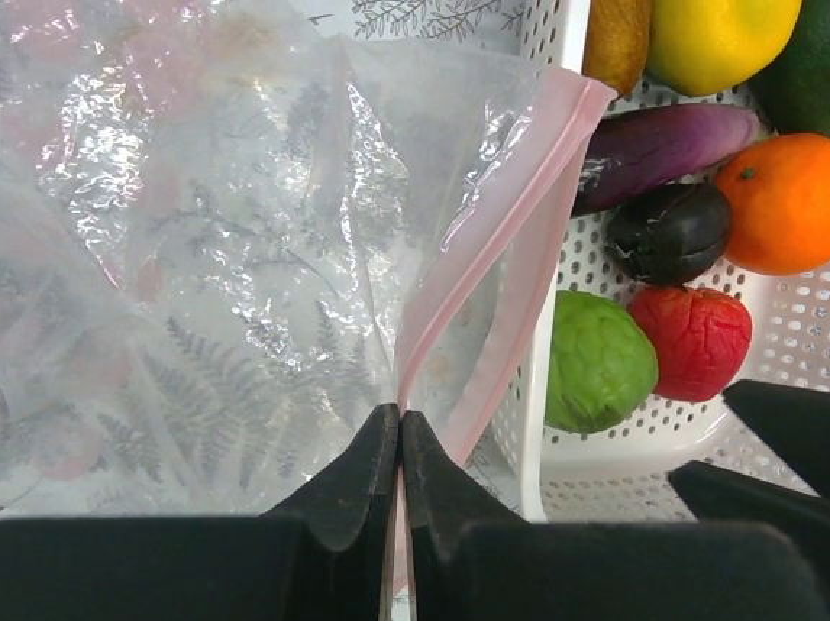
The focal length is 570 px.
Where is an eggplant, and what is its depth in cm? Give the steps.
Location: (668, 235)
Edges: (668, 186), (668, 284)
Apparent size = 284 - 186 = 98 px
True size ≈ 5.1 cm
Distance from the camera = focal length · true size / apparent size = 570 · 5.1 / 98 = 29.7 cm
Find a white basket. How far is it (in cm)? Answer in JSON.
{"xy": [816, 340], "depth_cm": 35.0}
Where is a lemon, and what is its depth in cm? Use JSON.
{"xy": [710, 44], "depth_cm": 26.1}
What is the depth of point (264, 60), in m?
0.256
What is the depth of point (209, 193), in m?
0.264
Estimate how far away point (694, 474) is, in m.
0.190
